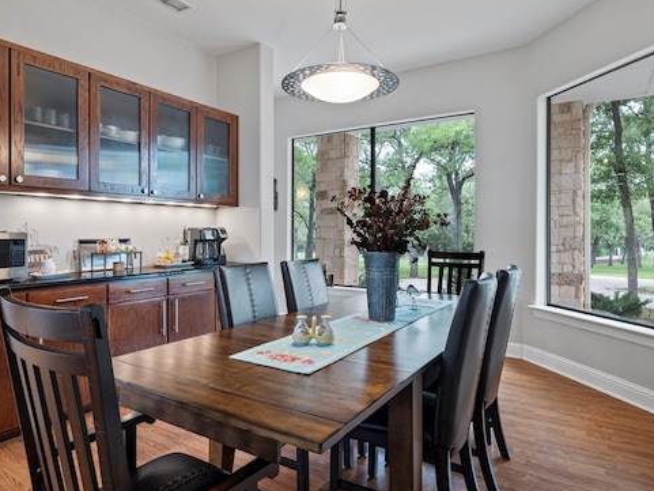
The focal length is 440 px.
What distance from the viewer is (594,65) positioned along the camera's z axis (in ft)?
11.6

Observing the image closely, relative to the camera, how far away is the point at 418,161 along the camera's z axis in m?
5.01

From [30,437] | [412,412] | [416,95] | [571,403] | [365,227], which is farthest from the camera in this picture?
[416,95]

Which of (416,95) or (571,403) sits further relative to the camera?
(416,95)

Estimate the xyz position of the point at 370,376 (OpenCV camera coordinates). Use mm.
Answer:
(141, 428, 1456)

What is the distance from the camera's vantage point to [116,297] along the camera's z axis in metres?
2.99

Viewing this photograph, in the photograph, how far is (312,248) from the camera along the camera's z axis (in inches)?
228

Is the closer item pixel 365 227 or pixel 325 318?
pixel 325 318

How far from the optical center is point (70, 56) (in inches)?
127

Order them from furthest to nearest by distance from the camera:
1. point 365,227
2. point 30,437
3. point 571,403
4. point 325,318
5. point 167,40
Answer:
1. point 167,40
2. point 571,403
3. point 365,227
4. point 325,318
5. point 30,437

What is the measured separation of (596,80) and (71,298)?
4349mm

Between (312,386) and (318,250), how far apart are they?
4394 millimetres

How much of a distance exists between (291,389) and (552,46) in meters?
4.04

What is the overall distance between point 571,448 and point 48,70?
4.00 metres

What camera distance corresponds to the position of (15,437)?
2553mm

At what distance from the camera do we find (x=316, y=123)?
550 cm

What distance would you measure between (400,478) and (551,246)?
133 inches

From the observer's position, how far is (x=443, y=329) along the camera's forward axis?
7.08 feet

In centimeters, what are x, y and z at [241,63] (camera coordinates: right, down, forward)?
(-86, -183, 429)

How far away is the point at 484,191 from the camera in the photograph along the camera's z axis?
4.51 m

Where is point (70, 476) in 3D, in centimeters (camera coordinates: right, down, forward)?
(-58, 52, 98)

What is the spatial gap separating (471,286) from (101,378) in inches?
48.8
